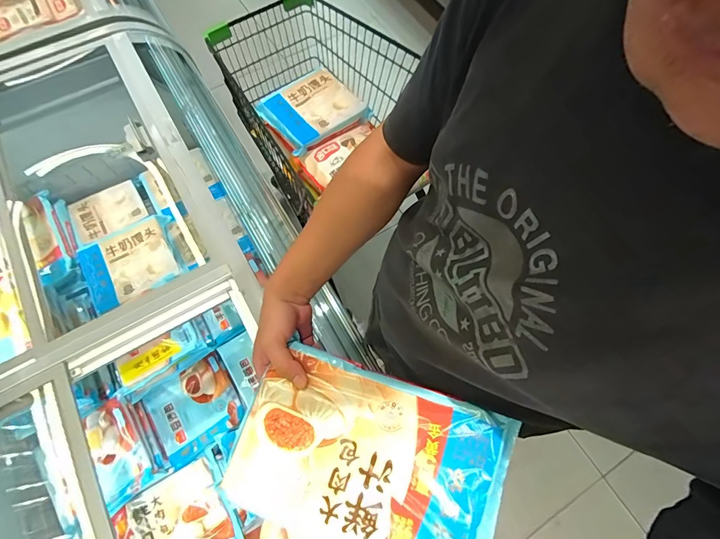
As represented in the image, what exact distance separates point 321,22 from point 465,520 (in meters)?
1.341

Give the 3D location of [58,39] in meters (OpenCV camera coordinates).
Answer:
(-0.740, -0.566, 0.909)

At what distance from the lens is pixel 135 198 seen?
1.175m

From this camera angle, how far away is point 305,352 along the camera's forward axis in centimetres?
45.2

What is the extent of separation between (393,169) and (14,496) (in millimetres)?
1113

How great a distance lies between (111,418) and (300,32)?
49.62 inches

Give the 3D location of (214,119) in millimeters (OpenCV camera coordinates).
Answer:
(-501, -516, 1274)

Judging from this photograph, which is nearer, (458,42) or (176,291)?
(458,42)

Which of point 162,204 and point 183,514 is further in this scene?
point 162,204

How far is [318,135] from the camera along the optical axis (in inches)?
40.48

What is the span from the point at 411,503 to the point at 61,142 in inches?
49.05

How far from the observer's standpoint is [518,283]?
25.3 centimetres

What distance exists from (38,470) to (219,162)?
3.343 ft

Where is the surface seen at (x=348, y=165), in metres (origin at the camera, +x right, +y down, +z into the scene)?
(-0.014, -0.133, 0.473)

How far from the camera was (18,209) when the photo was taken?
41.33 inches

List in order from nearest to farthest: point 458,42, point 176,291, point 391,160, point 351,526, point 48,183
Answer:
point 458,42 → point 351,526 → point 391,160 → point 176,291 → point 48,183

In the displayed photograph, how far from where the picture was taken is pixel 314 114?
3.483 feet

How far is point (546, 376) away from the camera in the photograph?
9.73 inches

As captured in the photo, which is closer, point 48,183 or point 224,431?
point 224,431

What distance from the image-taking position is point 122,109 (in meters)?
1.054

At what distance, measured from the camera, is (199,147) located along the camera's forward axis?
124.6 centimetres

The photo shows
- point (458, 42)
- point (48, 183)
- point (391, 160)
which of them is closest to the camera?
point (458, 42)

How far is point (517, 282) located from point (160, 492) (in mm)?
965
